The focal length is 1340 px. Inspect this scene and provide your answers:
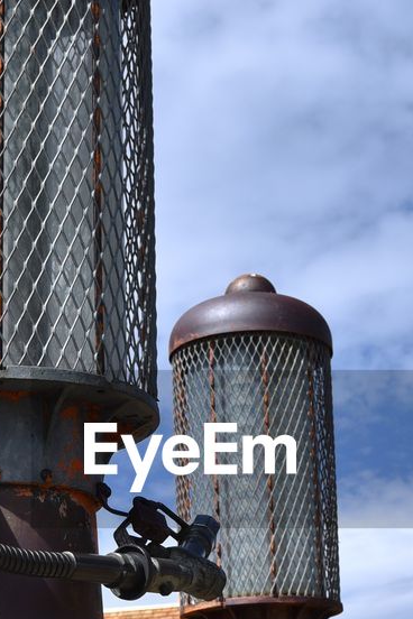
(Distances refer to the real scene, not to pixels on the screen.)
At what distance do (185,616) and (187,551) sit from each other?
3.96 metres

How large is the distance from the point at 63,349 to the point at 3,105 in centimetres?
79

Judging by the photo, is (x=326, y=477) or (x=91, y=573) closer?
(x=91, y=573)

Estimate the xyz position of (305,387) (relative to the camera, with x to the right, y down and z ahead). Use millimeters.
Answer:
(635, 500, 8567)

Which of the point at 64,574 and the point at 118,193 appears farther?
the point at 118,193

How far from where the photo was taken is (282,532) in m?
8.16

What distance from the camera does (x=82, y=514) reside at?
4.04m

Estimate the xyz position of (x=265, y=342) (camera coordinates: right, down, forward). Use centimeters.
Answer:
(37, 21, 853)

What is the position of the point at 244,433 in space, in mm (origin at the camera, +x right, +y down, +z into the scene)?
(238, 784, 8441)

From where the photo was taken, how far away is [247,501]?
833cm

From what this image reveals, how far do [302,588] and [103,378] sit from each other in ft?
14.2

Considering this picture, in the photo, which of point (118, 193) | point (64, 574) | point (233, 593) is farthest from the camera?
point (233, 593)

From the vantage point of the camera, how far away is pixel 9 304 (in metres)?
4.03

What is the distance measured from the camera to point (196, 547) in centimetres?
443

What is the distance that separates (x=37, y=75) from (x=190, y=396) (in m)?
4.63

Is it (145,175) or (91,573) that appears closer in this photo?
(91,573)

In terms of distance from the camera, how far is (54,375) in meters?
3.92

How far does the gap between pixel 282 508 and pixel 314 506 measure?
0.24 metres

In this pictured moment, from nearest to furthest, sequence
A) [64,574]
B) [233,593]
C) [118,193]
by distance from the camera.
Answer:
[64,574] < [118,193] < [233,593]

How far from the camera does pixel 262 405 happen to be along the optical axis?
8.40 meters

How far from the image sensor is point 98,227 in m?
4.25

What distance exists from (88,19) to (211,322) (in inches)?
169

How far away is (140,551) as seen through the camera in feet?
13.5
